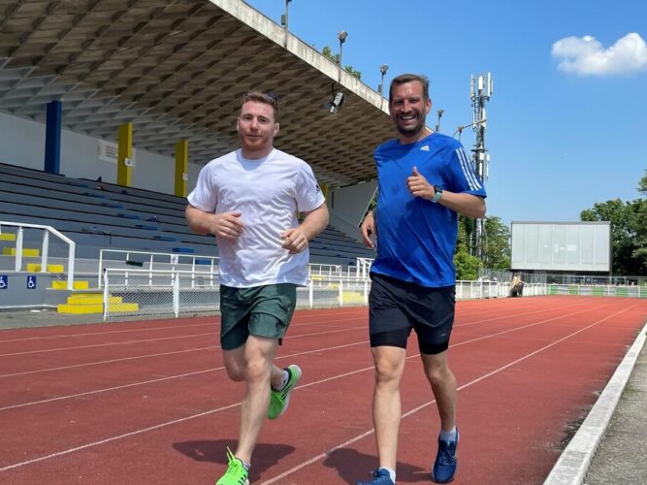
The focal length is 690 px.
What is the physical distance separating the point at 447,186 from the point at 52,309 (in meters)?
14.7

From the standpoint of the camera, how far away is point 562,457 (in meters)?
3.94

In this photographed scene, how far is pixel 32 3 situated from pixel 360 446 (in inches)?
891

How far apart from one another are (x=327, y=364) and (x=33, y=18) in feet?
67.0

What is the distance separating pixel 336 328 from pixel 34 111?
951 inches

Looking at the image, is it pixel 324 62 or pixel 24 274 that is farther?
pixel 324 62

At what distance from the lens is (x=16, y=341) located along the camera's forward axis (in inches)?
417

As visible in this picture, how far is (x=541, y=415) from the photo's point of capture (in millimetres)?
5764

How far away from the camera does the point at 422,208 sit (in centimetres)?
340

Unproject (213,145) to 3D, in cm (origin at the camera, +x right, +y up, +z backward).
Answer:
(-693, 611, -4384)

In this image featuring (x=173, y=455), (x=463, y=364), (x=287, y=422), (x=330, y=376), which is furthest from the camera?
(x=463, y=364)

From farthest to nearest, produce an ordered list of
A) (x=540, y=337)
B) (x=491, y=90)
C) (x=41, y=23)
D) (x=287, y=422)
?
(x=491, y=90), (x=41, y=23), (x=540, y=337), (x=287, y=422)

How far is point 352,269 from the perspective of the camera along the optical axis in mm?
42763

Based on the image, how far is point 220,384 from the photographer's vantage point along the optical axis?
683 cm

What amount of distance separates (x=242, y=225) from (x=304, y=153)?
44.3 metres

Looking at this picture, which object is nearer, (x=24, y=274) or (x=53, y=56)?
(x=24, y=274)

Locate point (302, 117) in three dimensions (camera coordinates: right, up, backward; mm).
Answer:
(-1190, 6966, -38642)

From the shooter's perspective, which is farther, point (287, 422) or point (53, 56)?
point (53, 56)

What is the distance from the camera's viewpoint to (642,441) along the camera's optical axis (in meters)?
4.76

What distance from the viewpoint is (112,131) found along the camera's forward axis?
37.1 meters

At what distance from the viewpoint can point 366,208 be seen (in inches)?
2345

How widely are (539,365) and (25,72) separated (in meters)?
25.6

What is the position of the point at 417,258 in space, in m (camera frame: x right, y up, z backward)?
(0.46, -0.08, -3.39)
